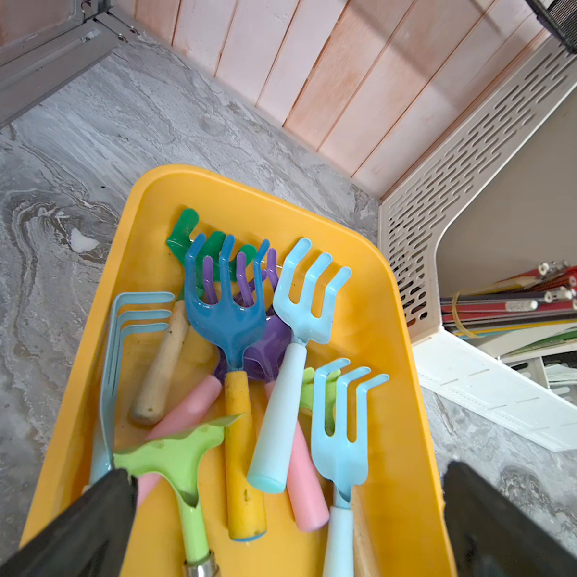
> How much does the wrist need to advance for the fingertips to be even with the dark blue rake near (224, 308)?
13.7 cm
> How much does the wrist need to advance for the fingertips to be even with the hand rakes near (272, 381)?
11.7 cm
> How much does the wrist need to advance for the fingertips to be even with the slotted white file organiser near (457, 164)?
33.7 cm
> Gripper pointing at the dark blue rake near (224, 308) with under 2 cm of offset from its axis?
no
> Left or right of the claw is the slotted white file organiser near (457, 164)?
right
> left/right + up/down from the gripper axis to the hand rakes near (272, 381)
left 1.1 cm / down 6.6 cm
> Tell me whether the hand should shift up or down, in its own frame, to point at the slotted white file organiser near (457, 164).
up
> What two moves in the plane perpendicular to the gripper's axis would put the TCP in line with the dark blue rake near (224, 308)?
left 4.5 cm / down 2.3 cm
